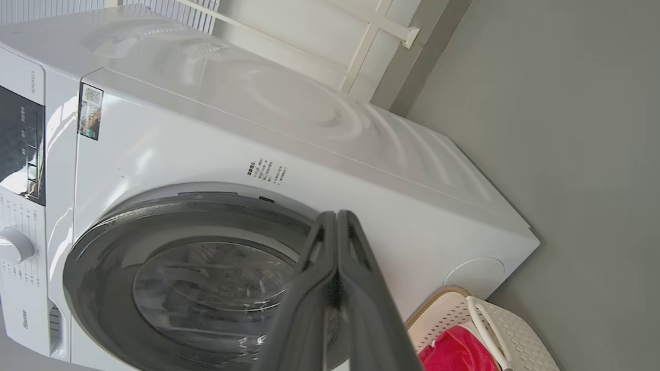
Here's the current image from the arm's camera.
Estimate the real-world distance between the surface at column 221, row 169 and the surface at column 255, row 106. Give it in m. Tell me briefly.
~0.124 m
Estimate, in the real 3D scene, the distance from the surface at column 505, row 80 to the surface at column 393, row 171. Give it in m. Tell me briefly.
About 0.492 m apart.
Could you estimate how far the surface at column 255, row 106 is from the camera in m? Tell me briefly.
About 0.495 m.
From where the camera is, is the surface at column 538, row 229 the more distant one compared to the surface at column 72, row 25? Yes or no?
Yes.
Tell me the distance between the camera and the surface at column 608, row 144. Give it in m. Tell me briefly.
Looks like 0.516 m.
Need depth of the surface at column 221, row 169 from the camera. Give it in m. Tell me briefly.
0.423 m, roughly.
